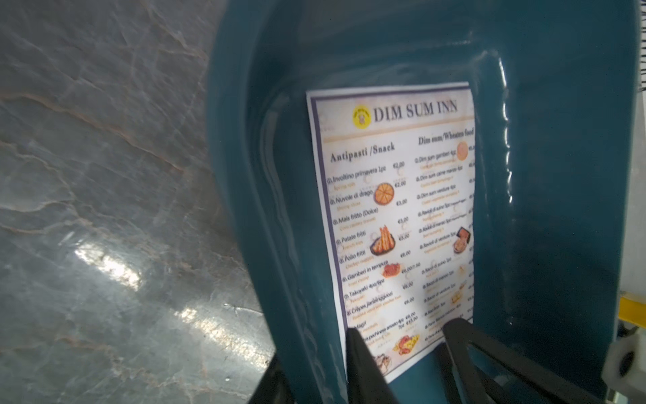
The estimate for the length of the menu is 19cm.
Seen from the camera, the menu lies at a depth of 14cm.
